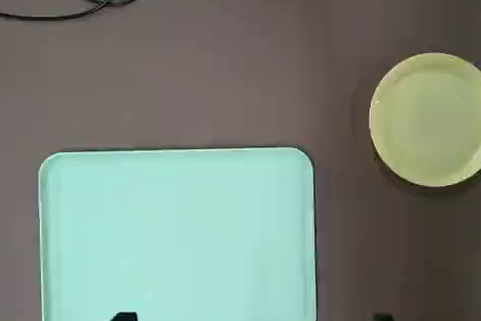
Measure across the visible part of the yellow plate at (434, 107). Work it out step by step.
Physical size ~ 18.5 cm
Edges: (435, 53), (435, 186)
Size in the image = 186 - 53 = 133 px
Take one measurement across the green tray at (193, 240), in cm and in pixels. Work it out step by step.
Physical size ~ 38.2 cm
Edges: (41, 248), (313, 243)
Size in the image = sqrt((313 - 41)**2 + (248 - 243)**2) = 272 px
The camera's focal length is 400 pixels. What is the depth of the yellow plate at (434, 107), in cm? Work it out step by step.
Depth = focal length * physical size / size in the image = 400 * 18.5 / 133 = 55.6 cm
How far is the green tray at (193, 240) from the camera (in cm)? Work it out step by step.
Depth = focal length * physical size / size in the image = 400 * 38.2 / 272 = 56.2 cm
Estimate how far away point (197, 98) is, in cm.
55.9
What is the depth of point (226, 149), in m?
0.558
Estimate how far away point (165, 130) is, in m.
0.558
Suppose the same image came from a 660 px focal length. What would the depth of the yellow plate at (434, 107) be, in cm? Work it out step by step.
Depth = focal length * physical size / size in the image = 660 * 18.5 / 133 = 91.8 cm
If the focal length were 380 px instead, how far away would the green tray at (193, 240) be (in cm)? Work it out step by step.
Depth = focal length * physical size / size in the image = 380 * 38.2 / 272 = 53.4 cm
